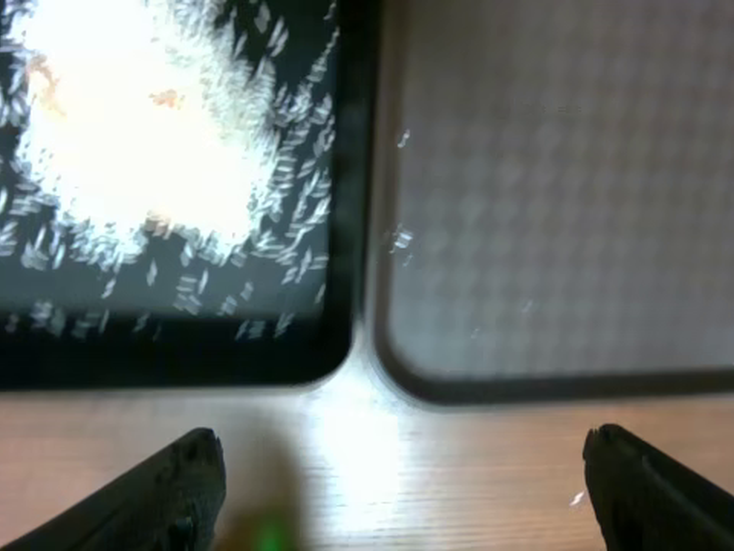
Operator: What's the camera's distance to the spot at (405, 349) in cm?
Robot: 25.8cm
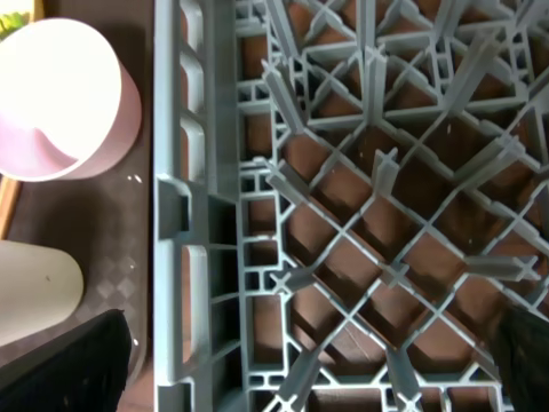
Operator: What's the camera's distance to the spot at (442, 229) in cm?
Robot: 24.2cm
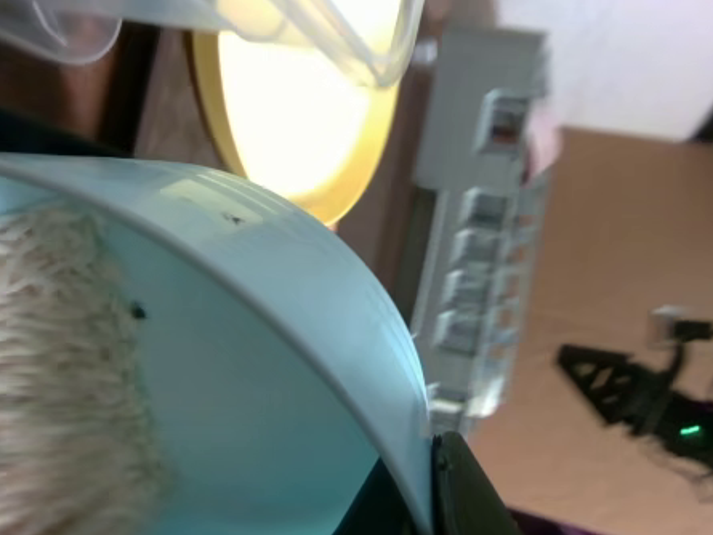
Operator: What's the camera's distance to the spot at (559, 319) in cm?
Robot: 105.1cm
